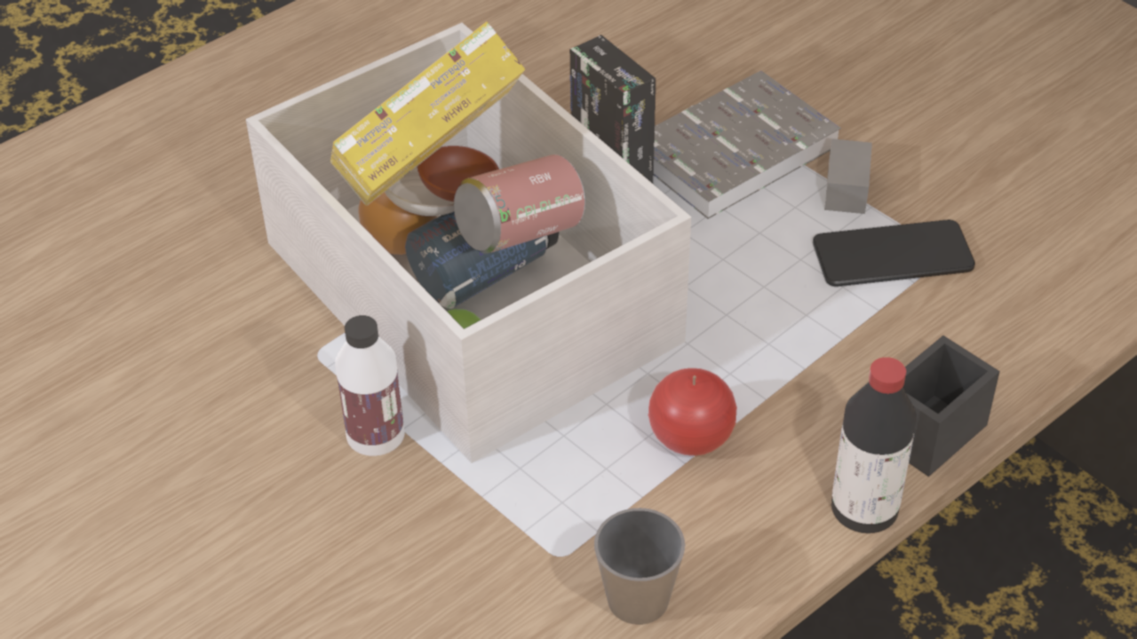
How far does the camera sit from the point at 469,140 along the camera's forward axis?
200.0 cm

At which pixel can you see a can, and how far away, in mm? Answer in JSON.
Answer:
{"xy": [519, 203], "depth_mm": 1708}

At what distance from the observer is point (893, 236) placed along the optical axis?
1.90 meters

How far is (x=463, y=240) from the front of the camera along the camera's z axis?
179.1 cm

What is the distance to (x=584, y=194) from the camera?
1.75m

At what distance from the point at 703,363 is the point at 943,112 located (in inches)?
19.06

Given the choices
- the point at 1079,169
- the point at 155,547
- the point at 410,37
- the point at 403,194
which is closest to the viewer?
the point at 155,547

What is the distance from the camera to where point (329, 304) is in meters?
1.84

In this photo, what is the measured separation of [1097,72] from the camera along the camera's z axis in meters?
2.10

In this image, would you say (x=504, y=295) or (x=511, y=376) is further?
(x=504, y=295)

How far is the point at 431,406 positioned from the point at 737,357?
310 mm

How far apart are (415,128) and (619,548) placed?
1.397 feet

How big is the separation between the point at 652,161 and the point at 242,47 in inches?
22.00

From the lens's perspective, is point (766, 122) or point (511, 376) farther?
point (766, 122)

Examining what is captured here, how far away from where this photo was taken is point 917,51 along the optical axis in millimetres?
2134

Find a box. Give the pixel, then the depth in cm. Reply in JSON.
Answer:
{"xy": [615, 101], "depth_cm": 184.2}

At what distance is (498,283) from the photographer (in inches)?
73.55

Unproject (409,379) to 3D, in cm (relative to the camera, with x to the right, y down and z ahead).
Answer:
(-15.3, 5.8, 174.2)

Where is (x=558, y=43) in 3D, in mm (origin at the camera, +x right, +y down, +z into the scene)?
(-12, -330, 2155)
